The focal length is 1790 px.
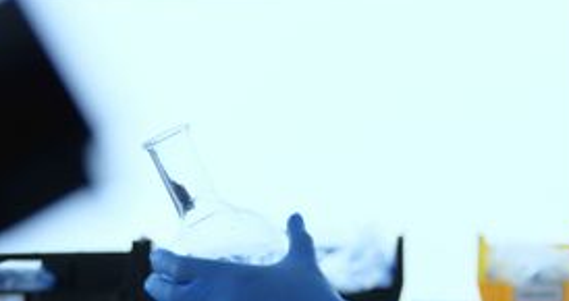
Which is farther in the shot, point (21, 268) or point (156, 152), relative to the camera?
point (21, 268)

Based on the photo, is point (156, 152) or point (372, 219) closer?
point (156, 152)

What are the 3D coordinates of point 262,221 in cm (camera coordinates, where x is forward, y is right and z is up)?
(152, -2, -6)

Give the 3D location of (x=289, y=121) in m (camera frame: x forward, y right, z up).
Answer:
(3.22, 0.01, 0.05)

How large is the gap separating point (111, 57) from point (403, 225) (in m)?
0.61

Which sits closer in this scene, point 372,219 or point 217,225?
point 217,225

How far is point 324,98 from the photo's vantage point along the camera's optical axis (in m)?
3.22

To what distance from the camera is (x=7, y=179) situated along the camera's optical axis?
3.23 metres

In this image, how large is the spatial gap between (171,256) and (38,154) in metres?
1.82

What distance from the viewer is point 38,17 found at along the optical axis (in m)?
3.25

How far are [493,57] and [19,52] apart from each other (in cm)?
86

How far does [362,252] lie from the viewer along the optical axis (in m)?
3.06

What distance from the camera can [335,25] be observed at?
324cm

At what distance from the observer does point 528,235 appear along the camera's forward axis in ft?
10.4

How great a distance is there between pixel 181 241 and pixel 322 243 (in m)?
1.59

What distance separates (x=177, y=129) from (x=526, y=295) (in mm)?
1594

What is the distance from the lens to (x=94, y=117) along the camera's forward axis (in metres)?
3.24

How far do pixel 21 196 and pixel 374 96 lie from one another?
2.16 ft

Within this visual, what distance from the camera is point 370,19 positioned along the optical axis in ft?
10.6

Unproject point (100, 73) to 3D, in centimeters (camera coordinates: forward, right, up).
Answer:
(323, -33, 14)

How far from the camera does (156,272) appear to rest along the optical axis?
4.89 feet
